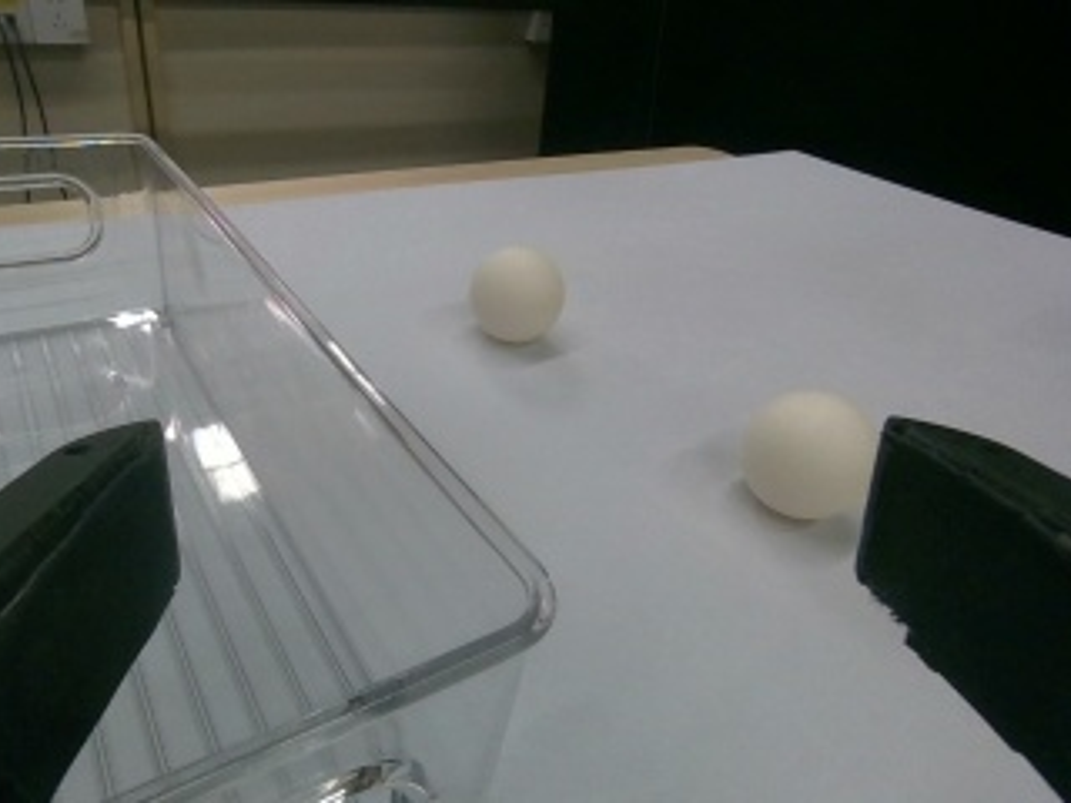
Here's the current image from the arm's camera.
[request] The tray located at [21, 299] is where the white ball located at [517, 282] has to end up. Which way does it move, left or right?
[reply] left
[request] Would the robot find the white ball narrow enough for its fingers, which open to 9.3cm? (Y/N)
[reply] Y.
